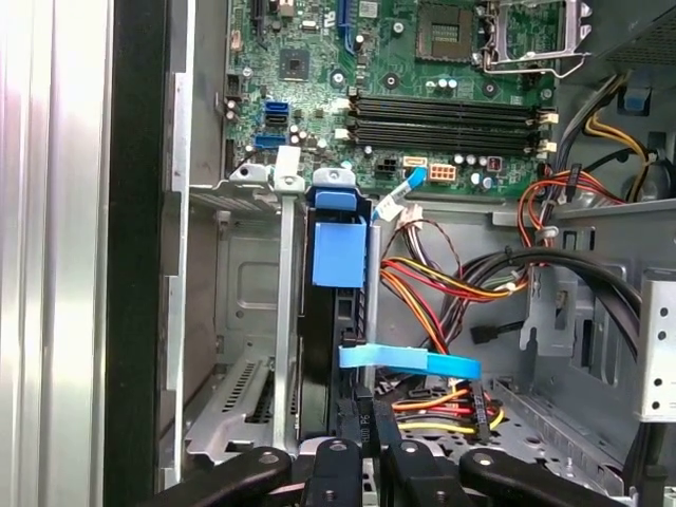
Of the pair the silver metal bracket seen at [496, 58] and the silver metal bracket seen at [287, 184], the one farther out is the silver metal bracket seen at [496, 58].
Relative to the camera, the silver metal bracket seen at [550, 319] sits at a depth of eleven inches.
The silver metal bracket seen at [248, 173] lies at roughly seven inches from the camera.
